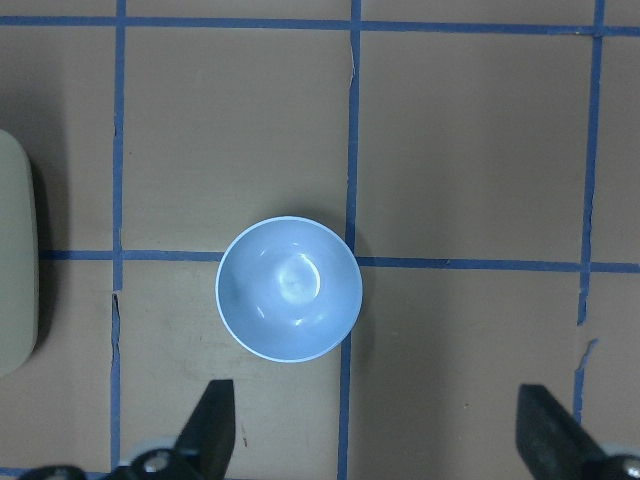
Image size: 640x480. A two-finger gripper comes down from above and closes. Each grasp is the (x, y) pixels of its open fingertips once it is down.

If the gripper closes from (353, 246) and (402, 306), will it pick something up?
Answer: No

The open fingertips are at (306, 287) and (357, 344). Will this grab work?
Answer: Yes

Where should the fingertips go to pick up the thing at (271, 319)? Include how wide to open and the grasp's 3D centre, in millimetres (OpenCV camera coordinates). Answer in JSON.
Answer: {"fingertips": [[219, 335], [279, 283]], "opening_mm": 81, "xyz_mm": [-74, 68, 467]}

